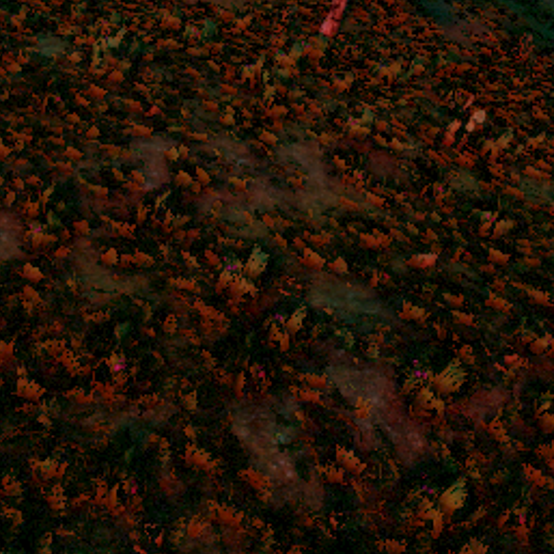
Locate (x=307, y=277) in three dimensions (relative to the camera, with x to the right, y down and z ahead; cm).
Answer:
(32, -3, 812)

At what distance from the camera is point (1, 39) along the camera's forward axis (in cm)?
1093

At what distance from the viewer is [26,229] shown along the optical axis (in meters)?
7.77

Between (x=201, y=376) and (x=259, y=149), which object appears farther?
(x=259, y=149)

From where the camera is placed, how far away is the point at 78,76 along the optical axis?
33.5 feet

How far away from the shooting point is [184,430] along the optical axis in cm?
626

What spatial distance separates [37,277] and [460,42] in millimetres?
13741

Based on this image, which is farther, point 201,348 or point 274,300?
point 274,300

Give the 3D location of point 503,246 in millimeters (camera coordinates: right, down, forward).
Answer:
(2870, -436, 9194)

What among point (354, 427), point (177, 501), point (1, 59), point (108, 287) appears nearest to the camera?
point (177, 501)

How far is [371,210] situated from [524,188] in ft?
9.76

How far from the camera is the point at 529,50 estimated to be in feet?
55.9

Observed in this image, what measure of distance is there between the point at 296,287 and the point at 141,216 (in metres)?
2.04

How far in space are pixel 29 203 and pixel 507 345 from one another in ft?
17.9

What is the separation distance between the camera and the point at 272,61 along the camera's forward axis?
38.3ft

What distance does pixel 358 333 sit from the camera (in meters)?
7.41

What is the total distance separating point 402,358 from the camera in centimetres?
707

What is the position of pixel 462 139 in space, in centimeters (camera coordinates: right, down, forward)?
(287, -221, 1099)

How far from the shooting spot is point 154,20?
1310 centimetres

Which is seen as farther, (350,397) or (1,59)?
(1,59)

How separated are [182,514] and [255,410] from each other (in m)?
1.21

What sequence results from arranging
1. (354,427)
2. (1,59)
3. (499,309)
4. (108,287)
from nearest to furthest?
(354,427)
(108,287)
(499,309)
(1,59)

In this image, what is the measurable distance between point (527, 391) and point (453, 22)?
13.3m
